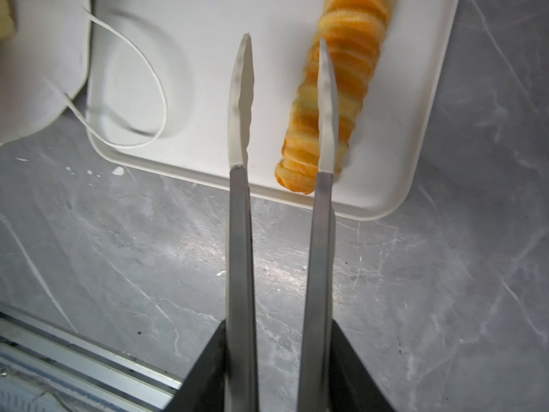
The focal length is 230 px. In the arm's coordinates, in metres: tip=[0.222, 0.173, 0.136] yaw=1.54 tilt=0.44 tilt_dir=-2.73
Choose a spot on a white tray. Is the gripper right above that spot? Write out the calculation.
White tray: pixel (187, 33)
Where the gripper would land: (274, 330)
Error right in the picture ≈ -0.106 m
Error up in the picture ≈ 0.185 m
Picture right, in the arm's axes = (cos(yaw), sin(yaw)) = (cos(1.54), sin(1.54)) = (0.031, 1.000)
Picture up, in the arm's axes = (-sin(yaw), cos(yaw)) = (-1.000, 0.031)
Move = error right × picture right + error up × picture up = -0.106 × (0.031, 1.000) + 0.185 × (-1.000, 0.031) = (-0.188, -0.100) m
New position = tip + move = (0.222, 0.173) + (-0.188, -0.100) = (0.034, 0.073) m
Length of the move = √((-0.188)² + (-0.100)²) = 0.213 m
Lined up (within 0.02 m)? 0.213 ≥ 0.02, so no
